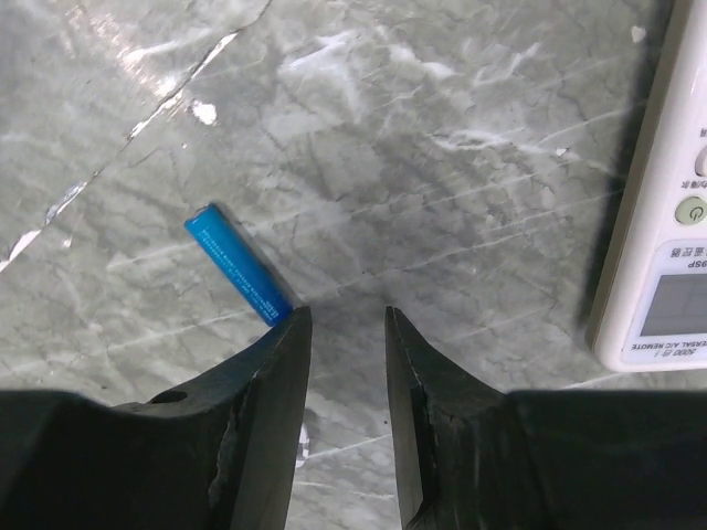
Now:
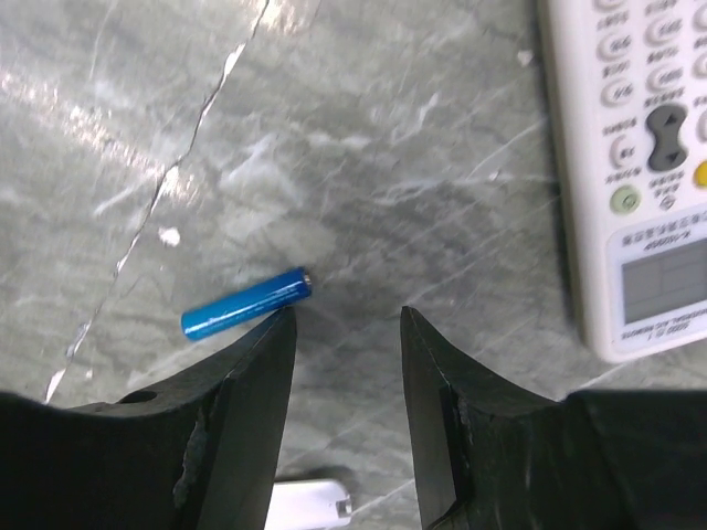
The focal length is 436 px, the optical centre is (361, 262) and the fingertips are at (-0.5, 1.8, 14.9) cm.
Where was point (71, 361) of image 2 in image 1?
[49, 223]
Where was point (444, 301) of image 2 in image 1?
[467, 268]
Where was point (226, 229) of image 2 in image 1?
[269, 124]
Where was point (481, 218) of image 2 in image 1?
[532, 192]
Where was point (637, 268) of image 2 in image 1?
[672, 284]
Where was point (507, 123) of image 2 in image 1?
[594, 99]
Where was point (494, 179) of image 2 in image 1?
[560, 155]
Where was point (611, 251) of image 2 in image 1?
[657, 259]
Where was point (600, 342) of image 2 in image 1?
[610, 347]
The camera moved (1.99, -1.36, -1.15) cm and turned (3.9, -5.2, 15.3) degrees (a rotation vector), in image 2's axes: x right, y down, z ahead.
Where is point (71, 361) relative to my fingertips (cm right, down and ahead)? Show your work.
In image 1: (49, 223)
Lens distortion: small
Without the rotation = (49, 223) rotated by (-3.9, 5.2, -15.3) degrees = (109, 328)
Disparity in x = 109 - 71 = 38 px
Pixels from centre = 109 - 361 = -252 px
Depth = (focal length * move right - pixels from centre * move ahead) / disparity = (436 * 1.99 - (-252) * (-1.15)) / 38 = (867.64 - 289.8) / 38 = 577.84 / 38 = 15.2 cm
Right of the camera: about -10.3 cm
Down from the camera: about 3.5 cm
Offset = (right, down, depth) - fingertips = (-10.3, 3.5, 15.2) - (-0.5, 1.8, 14.9) = (-9.8, 1.7, 0.3) cm
Between the fingers? no
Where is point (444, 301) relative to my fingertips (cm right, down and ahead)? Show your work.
In image 1: (467, 268)
Lens distortion: small
Without the rotation = (467, 268) rotated by (-3.9, 5.2, -15.3) degrees = (511, 264)
Disparity in x = 511 - 444 = 67 px
Pixels from centre = 511 - 361 = 150 px
Depth = (focal length * move right - pixels from centre * move ahead) / disparity = (436 * 1.99 - 150 * (-1.15)) / 67 = (867.64 - (-172.5)) / 67 = 1040.14 / 67 = 15.5 cm
Right of the camera = (x - centre x) * depth / focal length = (444 - 361) * 15.5 / 436 = 3.0 cm
Down from the camera = (y - centre y) * depth / focal length = (301 - 262) * 15.5 / 436 = 1.4 cm
Offset = (right, down, depth) - fingertips = (3.0, 1.4, 15.5) - (-0.5, 1.8, 14.9) = (3.5, -0.4, 0.6) cm
Between the fingers? maybe
